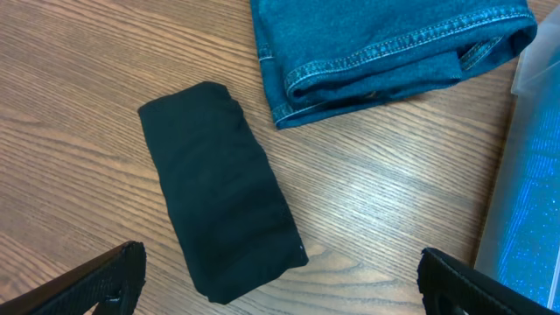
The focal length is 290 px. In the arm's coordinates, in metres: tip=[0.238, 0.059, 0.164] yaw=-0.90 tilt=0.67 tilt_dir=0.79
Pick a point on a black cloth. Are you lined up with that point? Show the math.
Black cloth: at (232, 220)
Going straight down, the gripper lands at: (295, 234)
Error right in the picture ≈ -0.052 m
Error up in the picture ≈ 0.012 m
Picture right, in the arm's axes = (cos(yaw), sin(yaw)) = (cos(-0.90), sin(-0.90)) = (0.622, -0.783)
Picture up, in the arm's axes = (-sin(yaw), cos(yaw)) = (0.783, 0.622)
Move = error right * picture right + error up * picture up = -0.052 * (0.622, -0.783) + 0.012 * (0.783, 0.622) = (-0.023, 0.048) m
Goal = tip + move = (0.238, 0.059) + (-0.023, 0.048) = (0.215, 0.107) m
Length of the move = sqrt((-0.023)^2 + 0.048^2) = 0.053 m
Lined up (within 0.02 m)? 0.053 >= 0.02, so no
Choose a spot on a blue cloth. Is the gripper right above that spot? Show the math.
Blue cloth: at (354, 53)
Going straight down, the gripper lands at: (295, 234)
Error right in the picture ≈ 0.048 m
Error up in the picture ≈ 0.137 m
Picture right, in the arm's axes = (cos(yaw), sin(yaw)) = (cos(-0.90), sin(-0.90)) = (0.622, -0.783)
Picture up, in the arm's axes = (-sin(yaw), cos(yaw)) = (0.783, 0.622)
Move = error right * picture right + error up * picture up = 0.048 * (0.622, -0.783) + 0.137 * (0.783, 0.622) = (0.137, 0.048) m
Goal = tip + move = (0.238, 0.059) + (0.137, 0.048) = (0.375, 0.107) m
Length of the move = sqrt(0.137^2 + 0.048^2) = 0.145 m
Lined up (within 0.02 m)? 0.145 >= 0.02, so no
